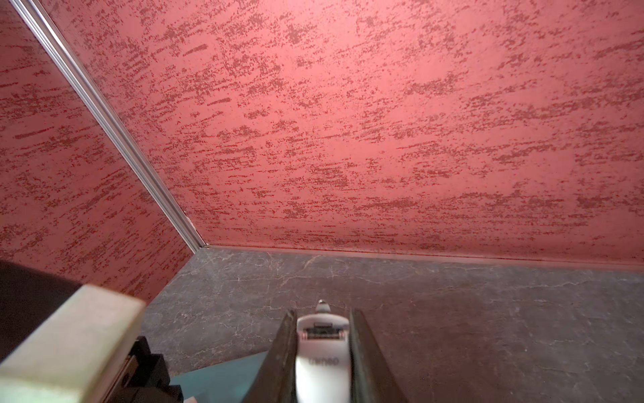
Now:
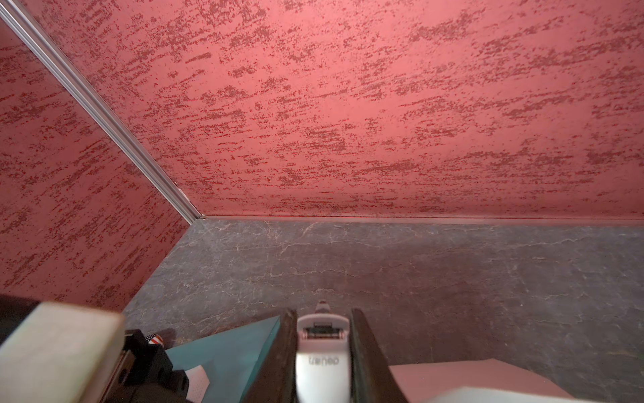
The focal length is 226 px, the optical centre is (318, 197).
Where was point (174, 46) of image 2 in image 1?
[199, 92]
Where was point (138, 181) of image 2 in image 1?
[149, 208]
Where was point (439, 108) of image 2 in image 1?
[434, 152]
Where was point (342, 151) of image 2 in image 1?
[345, 188]
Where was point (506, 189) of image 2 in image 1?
[503, 229]
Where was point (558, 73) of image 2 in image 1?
[539, 125]
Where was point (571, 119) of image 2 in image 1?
[556, 165]
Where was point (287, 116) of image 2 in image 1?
[294, 153]
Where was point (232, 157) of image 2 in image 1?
[241, 189]
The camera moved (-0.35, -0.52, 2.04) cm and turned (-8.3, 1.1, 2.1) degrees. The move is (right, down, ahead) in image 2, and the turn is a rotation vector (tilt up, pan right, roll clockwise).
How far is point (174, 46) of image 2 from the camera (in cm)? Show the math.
Same point in image 1: (199, 92)
Lens distortion: small, but non-square pixels can throw off triangulation
Depth ≈ 40.1 cm
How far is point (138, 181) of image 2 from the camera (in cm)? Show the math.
Same point in image 1: (149, 208)
Lens distortion: small
Corrected for the turn = (149, 208) rotated by (8.3, -1.1, -2.1) degrees = (142, 181)
Parallax in x = 142 - 138 = 4 px, too small to triangulate
Depth ≈ 64.3 cm
